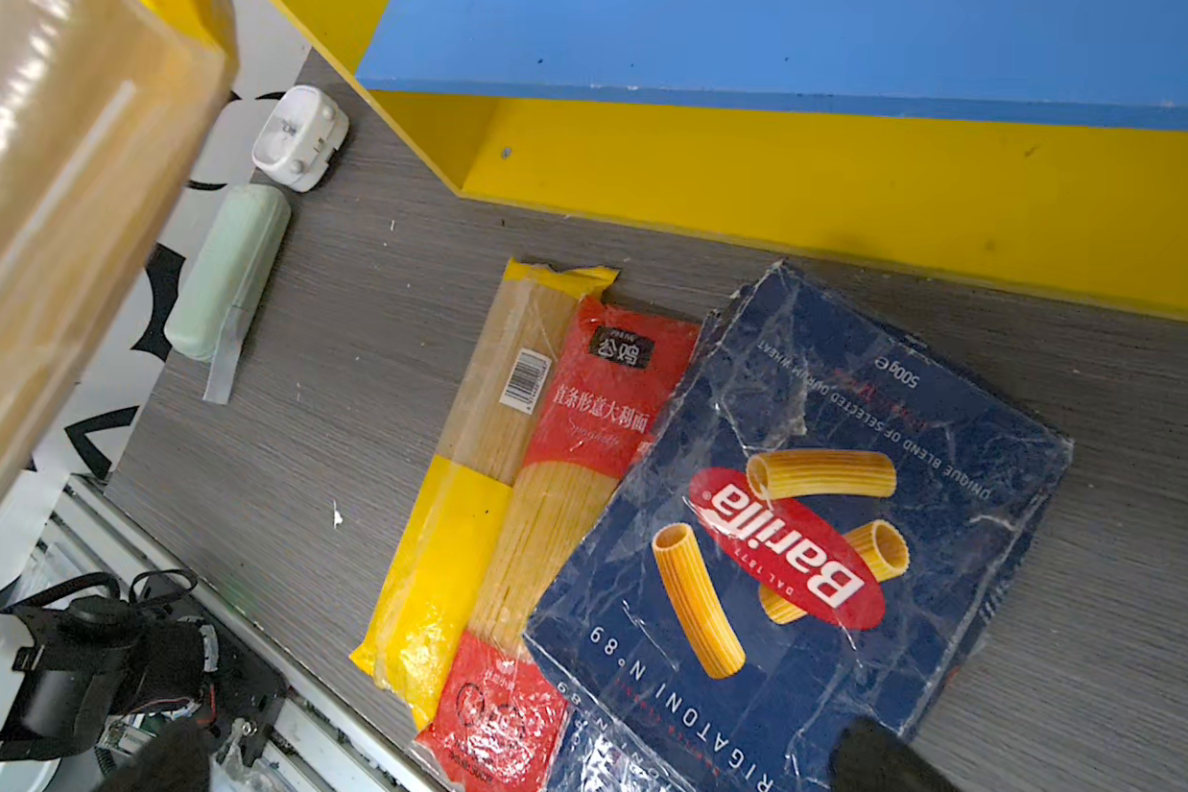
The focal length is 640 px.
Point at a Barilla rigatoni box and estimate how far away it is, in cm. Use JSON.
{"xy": [773, 596], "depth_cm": 26.9}
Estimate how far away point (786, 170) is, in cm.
40.6
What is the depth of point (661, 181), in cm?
44.9
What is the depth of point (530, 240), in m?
0.502
